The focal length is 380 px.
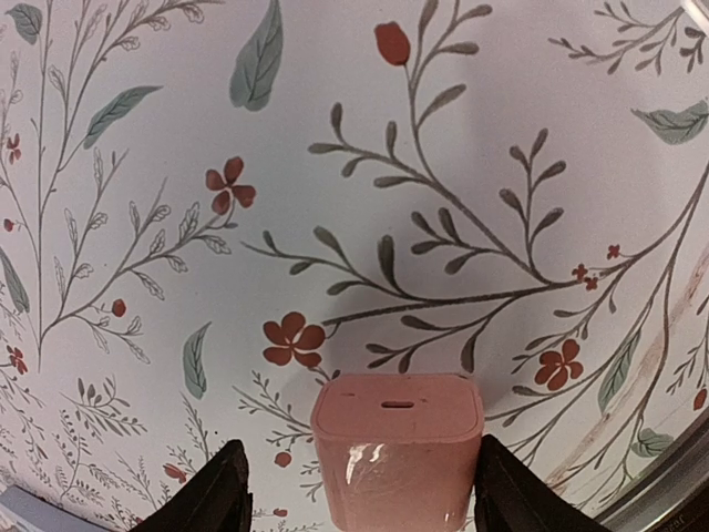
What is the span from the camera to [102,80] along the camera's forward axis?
0.088 m

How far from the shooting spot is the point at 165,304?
107 millimetres

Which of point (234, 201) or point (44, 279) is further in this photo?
point (44, 279)

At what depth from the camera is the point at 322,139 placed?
3.40 inches

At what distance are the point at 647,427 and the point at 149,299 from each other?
0.176 metres

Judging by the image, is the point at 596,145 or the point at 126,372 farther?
the point at 126,372

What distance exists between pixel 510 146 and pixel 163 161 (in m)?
0.091

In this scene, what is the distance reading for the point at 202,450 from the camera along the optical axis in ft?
0.414

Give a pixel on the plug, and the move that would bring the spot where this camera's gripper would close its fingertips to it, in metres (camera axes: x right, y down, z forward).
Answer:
(397, 449), offset (0.008, -0.010, -0.014)

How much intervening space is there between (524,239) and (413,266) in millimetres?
29

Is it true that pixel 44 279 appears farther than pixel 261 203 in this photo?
Yes

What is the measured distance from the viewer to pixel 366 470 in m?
0.081

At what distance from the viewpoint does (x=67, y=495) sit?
175 mm

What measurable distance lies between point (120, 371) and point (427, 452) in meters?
0.114

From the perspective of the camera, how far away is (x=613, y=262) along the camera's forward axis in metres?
0.085

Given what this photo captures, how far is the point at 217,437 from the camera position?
0.122 meters

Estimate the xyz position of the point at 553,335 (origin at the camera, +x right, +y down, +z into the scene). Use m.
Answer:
(0.054, 0.020, 0.093)

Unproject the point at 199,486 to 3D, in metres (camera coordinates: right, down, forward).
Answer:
(-0.034, 0.048, 0.068)
